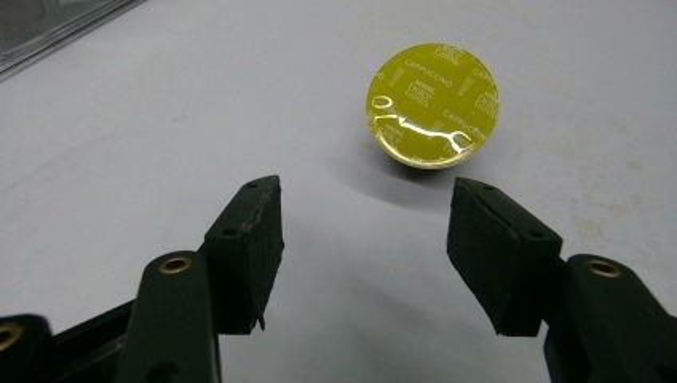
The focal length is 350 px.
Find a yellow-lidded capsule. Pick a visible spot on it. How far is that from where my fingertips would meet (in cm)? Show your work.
Where the fingertips would meet: at (365, 211), depth ≈ 11.2 cm
Yellow-lidded capsule: at (433, 102), depth ≈ 14.1 cm
Ahead = object depth − fingertip depth = 14.1 − 11.2 = 2.9 cm
Right of the fingertips ≈ 3.0 cm
Down from the fingertips ≈ -4.2 cm
Straight-line distance = √(ahead² + right² + down²) = √(2.9² + 3.0² + (-4.2)²) = 5.9 cm
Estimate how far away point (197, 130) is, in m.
0.193
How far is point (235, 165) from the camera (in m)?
0.176
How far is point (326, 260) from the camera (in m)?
0.141
